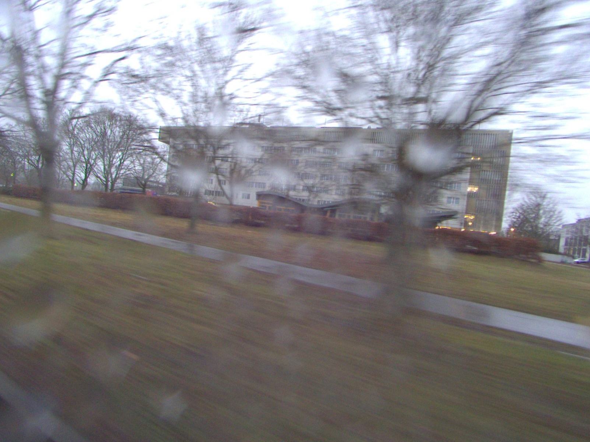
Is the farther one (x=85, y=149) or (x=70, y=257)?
(x=85, y=149)

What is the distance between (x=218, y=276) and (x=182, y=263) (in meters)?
1.45

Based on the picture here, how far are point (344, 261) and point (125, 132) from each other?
47.7ft

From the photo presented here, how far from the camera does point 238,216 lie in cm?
4132

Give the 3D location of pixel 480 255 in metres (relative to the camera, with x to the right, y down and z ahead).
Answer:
(15.46, 2.77, 30.75)

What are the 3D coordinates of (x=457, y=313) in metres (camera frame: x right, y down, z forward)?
(3.10, 1.70, 6.98)

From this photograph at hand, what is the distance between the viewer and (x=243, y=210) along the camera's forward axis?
127ft

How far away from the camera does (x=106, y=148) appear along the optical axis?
17211 mm

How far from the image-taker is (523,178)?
12944 mm

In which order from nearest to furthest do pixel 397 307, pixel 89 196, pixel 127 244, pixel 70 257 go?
pixel 397 307, pixel 70 257, pixel 127 244, pixel 89 196

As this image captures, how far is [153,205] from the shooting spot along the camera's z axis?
43.0 m

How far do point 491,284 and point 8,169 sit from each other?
70540mm

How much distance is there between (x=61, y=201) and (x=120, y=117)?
153ft

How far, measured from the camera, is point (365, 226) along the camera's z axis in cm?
3409

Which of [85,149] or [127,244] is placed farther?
[85,149]

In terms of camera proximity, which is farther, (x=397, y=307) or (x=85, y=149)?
(x=85, y=149)

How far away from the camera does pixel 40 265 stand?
6.47 meters

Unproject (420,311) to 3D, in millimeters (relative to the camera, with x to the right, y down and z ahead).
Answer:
(2331, 1629, 6805)

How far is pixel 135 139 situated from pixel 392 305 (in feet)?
67.4

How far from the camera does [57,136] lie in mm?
10514

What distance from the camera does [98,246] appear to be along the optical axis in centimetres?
1004

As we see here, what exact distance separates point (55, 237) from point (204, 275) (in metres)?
5.83

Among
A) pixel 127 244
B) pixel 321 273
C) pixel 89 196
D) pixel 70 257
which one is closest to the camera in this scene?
pixel 70 257
